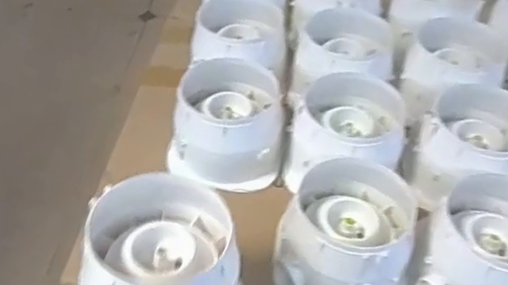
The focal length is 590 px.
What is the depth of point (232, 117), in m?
0.652
